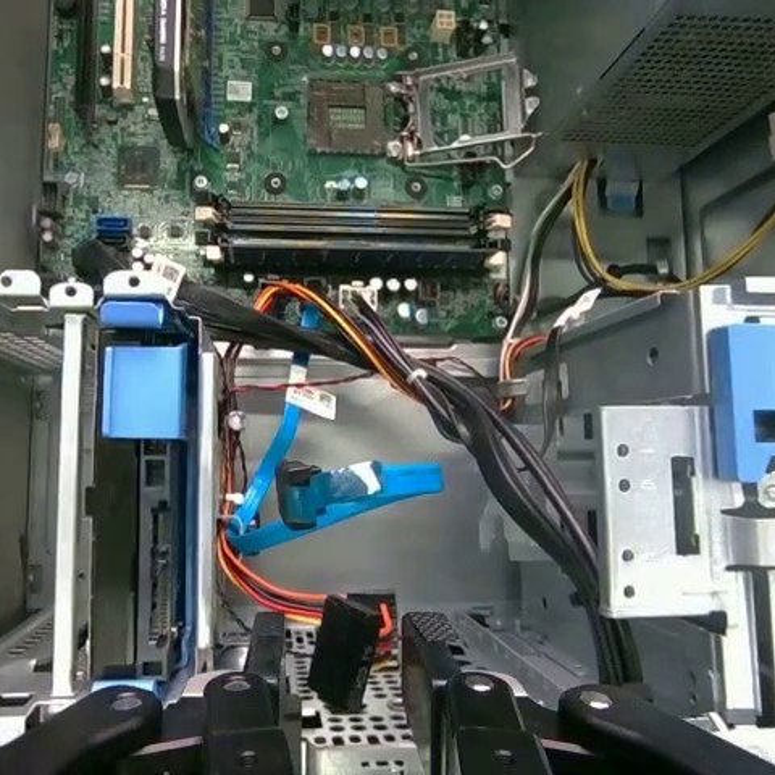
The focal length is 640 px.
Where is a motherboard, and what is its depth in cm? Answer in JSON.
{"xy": [343, 146], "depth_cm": 33.9}
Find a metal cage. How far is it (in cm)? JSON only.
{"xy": [65, 486], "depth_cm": 18.1}
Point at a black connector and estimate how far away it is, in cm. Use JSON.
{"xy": [346, 651], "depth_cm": 15.7}
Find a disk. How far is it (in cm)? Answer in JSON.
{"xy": [144, 557], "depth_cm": 18.3}
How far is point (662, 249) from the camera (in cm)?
35.8
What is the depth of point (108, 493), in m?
0.18
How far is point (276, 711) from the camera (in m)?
0.11
